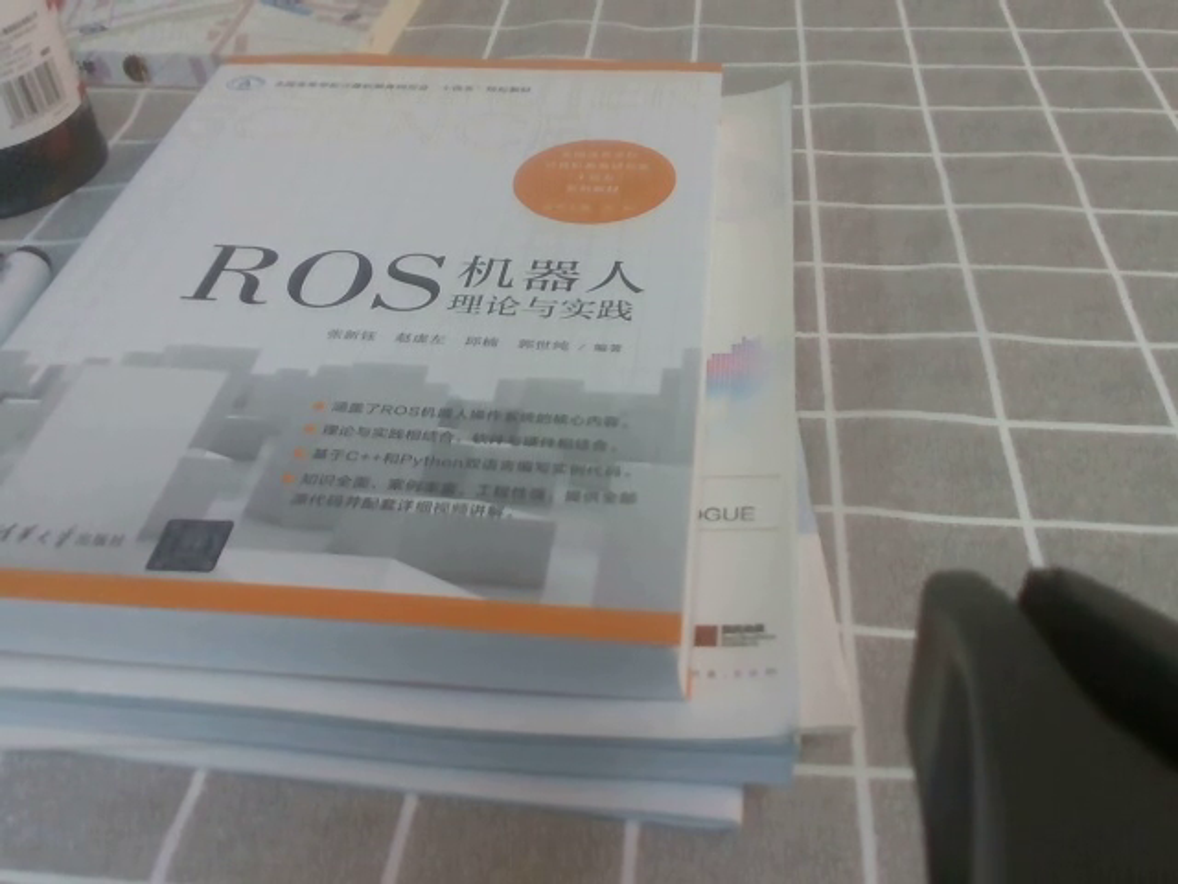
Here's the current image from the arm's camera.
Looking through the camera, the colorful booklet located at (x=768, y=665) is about 0.241 m away.
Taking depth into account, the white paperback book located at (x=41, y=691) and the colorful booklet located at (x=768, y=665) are 0.160 m apart.
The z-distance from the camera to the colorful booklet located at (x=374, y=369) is 0.291 m.
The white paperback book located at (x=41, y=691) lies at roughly 0.247 m from the camera.
